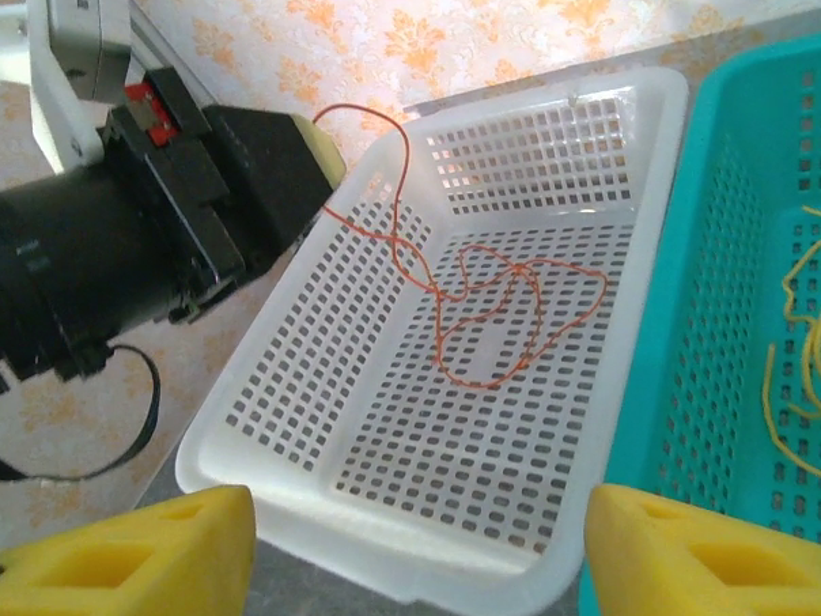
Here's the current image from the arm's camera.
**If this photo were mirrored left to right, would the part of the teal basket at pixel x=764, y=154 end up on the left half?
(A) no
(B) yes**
B

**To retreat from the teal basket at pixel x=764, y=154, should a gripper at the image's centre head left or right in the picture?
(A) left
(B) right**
A

